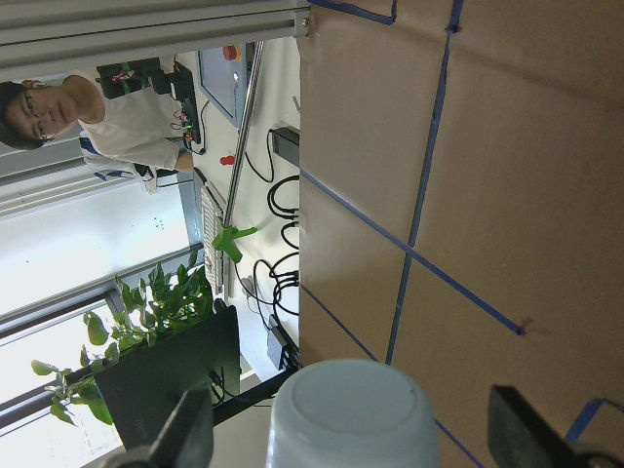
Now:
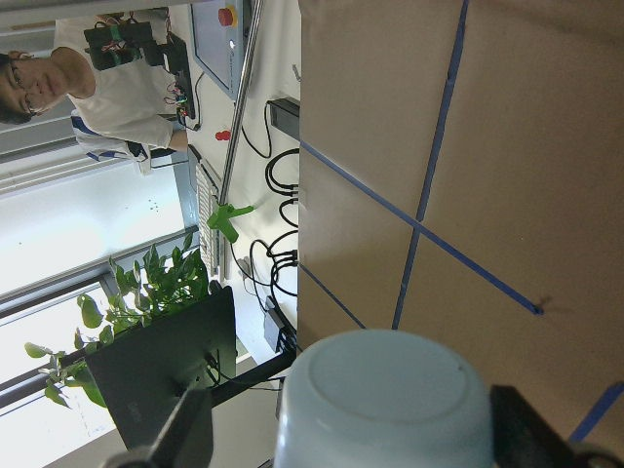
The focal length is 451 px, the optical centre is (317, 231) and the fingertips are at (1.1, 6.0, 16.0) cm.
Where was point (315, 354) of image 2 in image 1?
[298, 379]
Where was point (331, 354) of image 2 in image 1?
[310, 380]
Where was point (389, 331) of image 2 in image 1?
[360, 361]
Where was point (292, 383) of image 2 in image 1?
[278, 404]
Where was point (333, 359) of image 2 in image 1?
[312, 384]
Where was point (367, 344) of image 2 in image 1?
[340, 372]
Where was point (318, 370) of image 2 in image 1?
[299, 393]
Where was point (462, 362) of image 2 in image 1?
[414, 386]
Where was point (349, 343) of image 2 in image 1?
[326, 371]
